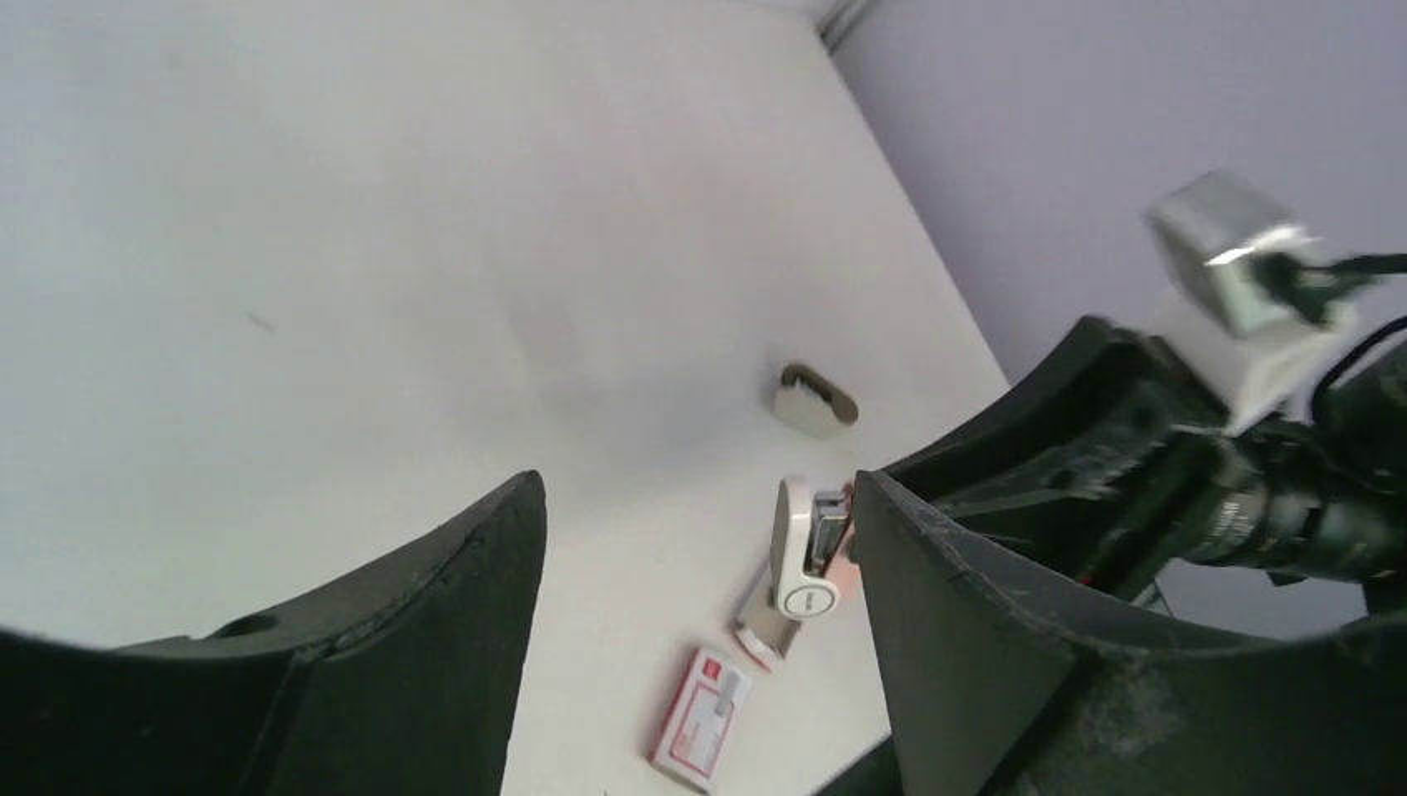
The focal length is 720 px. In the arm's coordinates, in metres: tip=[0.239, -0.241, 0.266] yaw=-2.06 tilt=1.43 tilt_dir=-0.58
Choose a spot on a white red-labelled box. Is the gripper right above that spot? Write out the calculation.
White red-labelled box: at (710, 695)
Spot straight below the gripper: (416, 669)
Offset right in the image ≈ 0.156 m
Offset up in the image ≈ -0.003 m
Image right, in the arm's axes = (cos(yaw), sin(yaw)) = (cos(-2.06), sin(-2.06)) = (-0.470, -0.883)
Image up, in the arm's axes = (-sin(yaw), cos(yaw)) = (0.883, -0.470)
Move = offset right × image right + offset up × image up = 0.156 × (-0.470, -0.883) + (-0.003) × (0.883, -0.470) = (-0.076, -0.136) m
Goal = tip + move = (0.239, -0.241) + (-0.076, -0.136) = (0.163, -0.377) m
Distance to move = √((-0.076)² + (-0.136)²) = 0.156 m
Lined up (within 0.02 m)? 0.156 ≥ 0.02, so no
